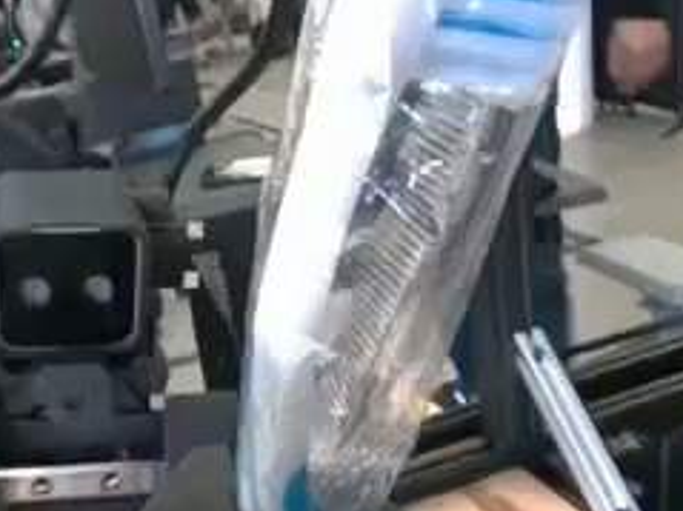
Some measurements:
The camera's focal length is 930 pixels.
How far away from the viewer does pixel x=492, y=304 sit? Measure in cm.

Roughly 66.3 cm.

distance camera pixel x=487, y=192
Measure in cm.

It's 8.9 cm away.

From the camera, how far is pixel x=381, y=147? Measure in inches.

3.4 in, roughly.

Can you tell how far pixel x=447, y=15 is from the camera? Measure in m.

Looks like 0.084 m.

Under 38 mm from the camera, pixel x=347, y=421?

no

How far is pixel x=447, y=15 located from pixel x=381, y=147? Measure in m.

Roughly 0.012 m.

